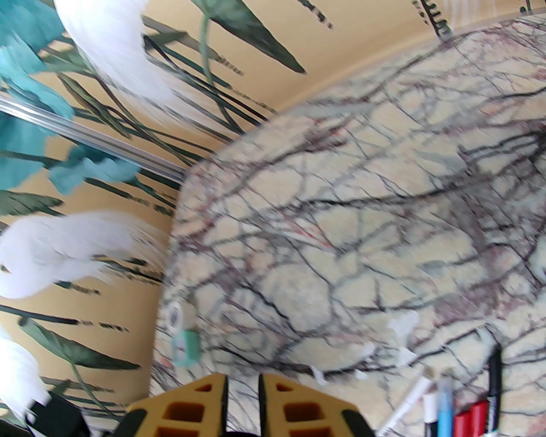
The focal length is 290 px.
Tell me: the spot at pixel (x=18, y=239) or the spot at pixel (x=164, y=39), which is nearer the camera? The spot at pixel (x=164, y=39).
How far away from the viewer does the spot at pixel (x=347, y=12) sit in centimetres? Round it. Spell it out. Thirty-one centimetres.
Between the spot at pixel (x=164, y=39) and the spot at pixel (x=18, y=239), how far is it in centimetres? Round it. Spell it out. Fifty-seven centimetres.
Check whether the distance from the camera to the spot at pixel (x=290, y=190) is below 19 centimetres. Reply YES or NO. NO.
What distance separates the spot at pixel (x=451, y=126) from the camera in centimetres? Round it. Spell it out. Twenty-five centimetres.
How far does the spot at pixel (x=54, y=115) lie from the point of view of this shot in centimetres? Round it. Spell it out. Sixty-one centimetres.
